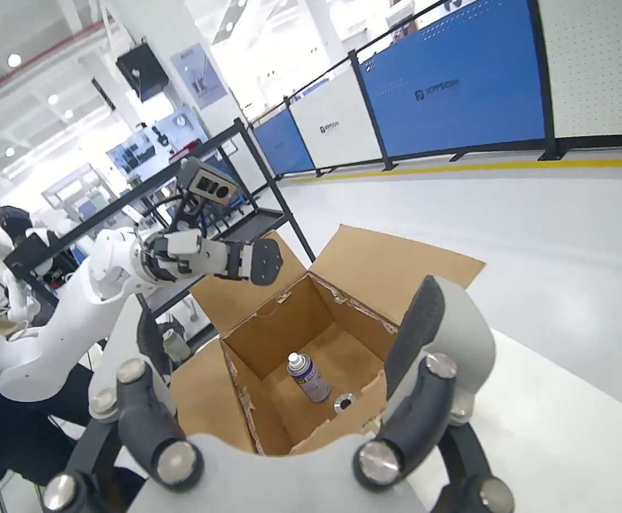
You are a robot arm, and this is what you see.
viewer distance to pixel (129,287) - 0.36 meters
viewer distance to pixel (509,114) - 2.00 meters
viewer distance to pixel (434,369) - 0.07 meters
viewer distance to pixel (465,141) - 2.36 meters
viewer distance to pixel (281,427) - 0.45 meters
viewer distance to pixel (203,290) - 0.53 meters
